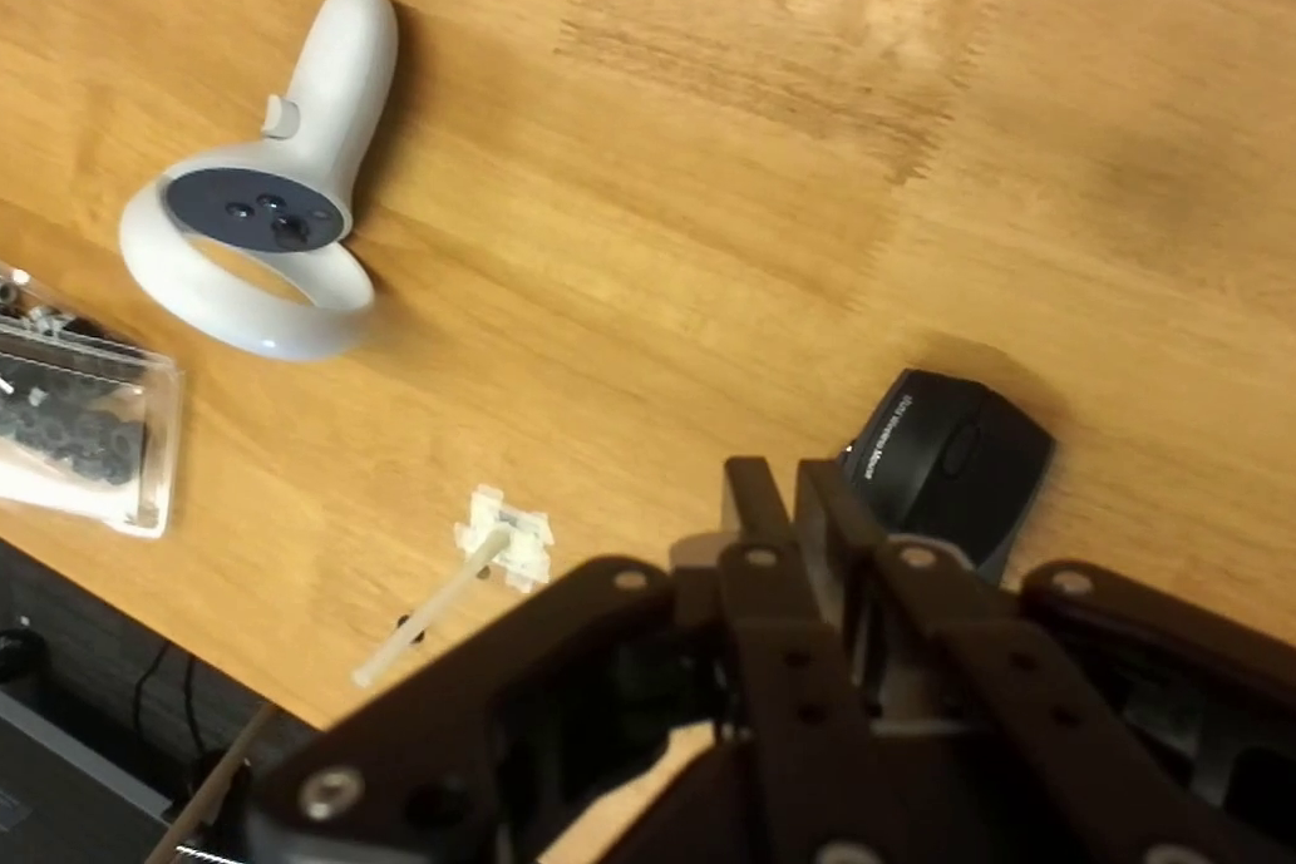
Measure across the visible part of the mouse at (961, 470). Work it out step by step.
Actual size ≈ 6.1 cm
Edges: (867, 422), (1031, 506)
Apparent size = sqrt((1031 - 867)^2 + (506 - 422)^2) = 184 px
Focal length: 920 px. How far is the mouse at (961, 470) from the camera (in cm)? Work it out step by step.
Depth = focal length * actual size / apparent size = 920 * 6.1 / 184 = 30.5 cm
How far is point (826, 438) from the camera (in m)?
0.344
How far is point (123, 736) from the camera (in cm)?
201.5
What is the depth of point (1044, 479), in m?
0.317
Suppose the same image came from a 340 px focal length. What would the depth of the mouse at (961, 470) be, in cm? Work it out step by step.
Depth = focal length * actual size / apparent size = 340 * 6.1 / 184 = 11.3 cm
